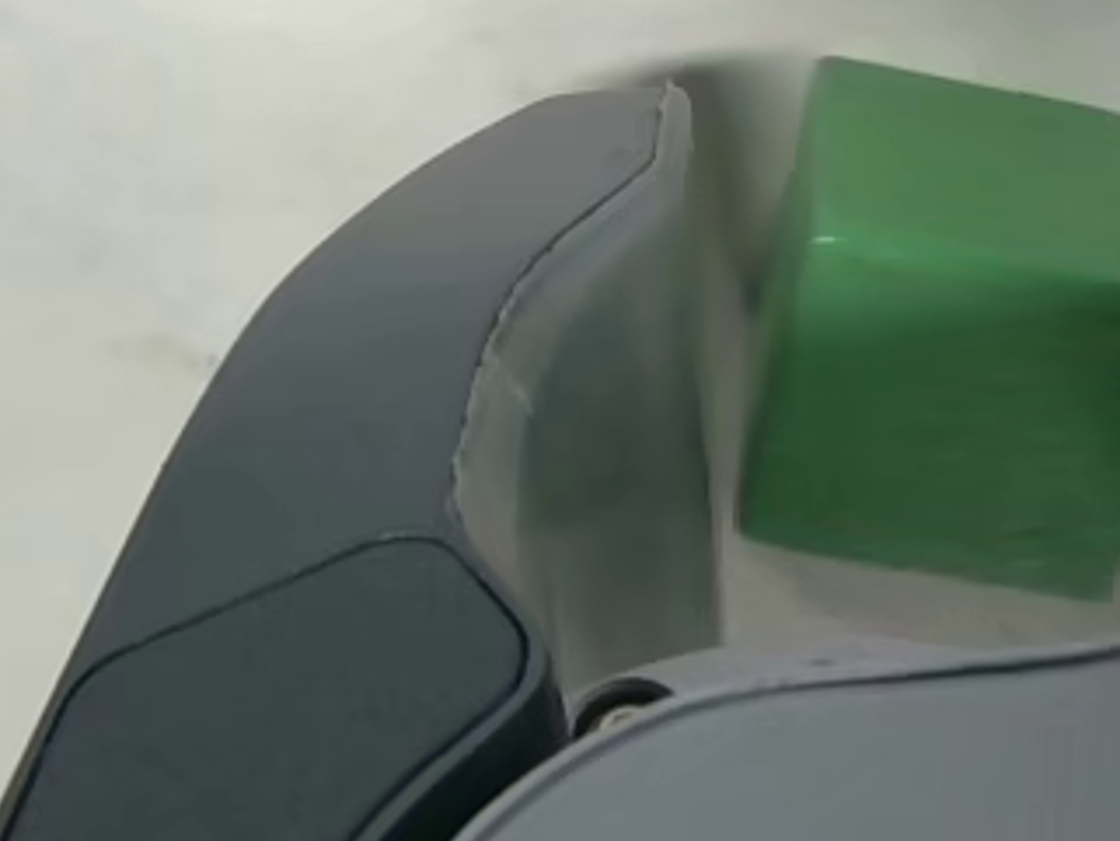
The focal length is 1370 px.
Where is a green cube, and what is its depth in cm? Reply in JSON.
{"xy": [982, 336], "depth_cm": 12.4}
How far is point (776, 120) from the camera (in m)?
0.16
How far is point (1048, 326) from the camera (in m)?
0.12
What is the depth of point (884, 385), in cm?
12.8
